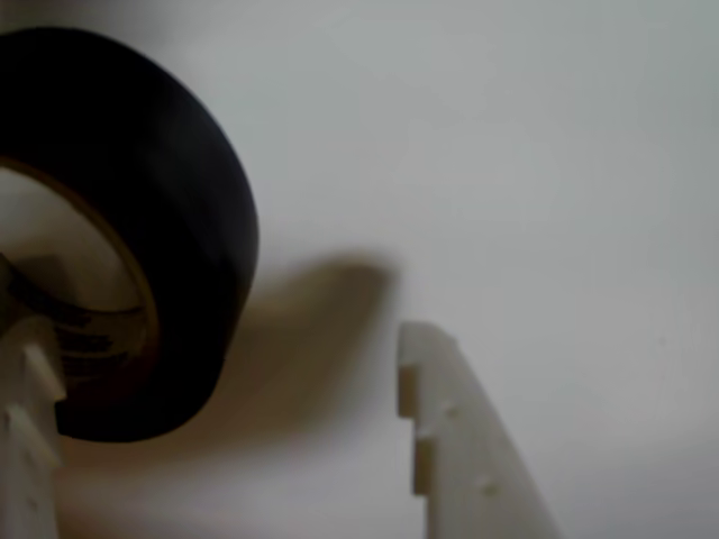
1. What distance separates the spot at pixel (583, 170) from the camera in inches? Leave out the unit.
4.1
